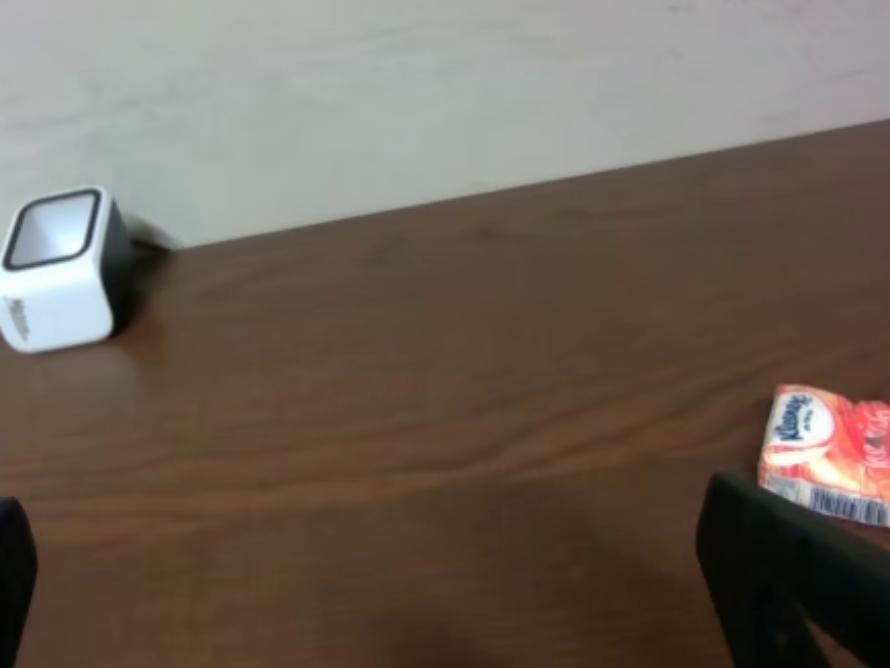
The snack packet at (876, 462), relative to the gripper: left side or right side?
right

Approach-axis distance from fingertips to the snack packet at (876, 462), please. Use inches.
5.4 inches

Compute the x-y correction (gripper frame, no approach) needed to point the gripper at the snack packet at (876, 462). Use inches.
8.0 inches to the right, 3.6 inches down

